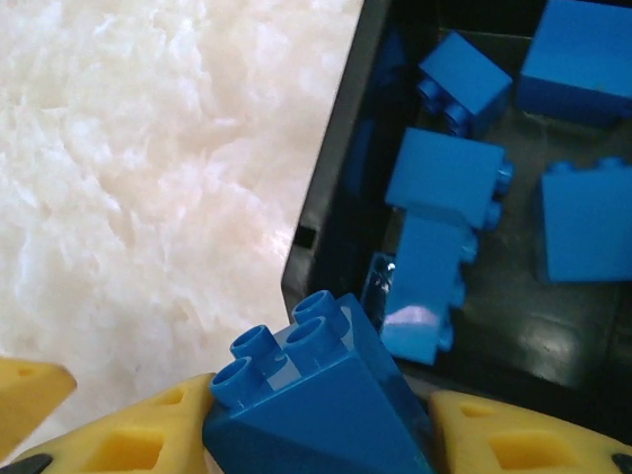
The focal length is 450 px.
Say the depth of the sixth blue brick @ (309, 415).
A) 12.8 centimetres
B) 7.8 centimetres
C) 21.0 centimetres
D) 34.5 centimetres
B) 7.8 centimetres
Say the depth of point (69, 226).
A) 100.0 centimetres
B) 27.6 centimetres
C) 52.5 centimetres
B) 27.6 centimetres
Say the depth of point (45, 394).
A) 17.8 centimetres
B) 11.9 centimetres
A) 17.8 centimetres
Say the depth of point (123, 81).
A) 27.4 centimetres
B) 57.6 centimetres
A) 27.4 centimetres
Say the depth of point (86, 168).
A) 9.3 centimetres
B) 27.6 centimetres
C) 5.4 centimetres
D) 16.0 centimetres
B) 27.6 centimetres
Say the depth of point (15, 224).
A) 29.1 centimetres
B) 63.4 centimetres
A) 29.1 centimetres
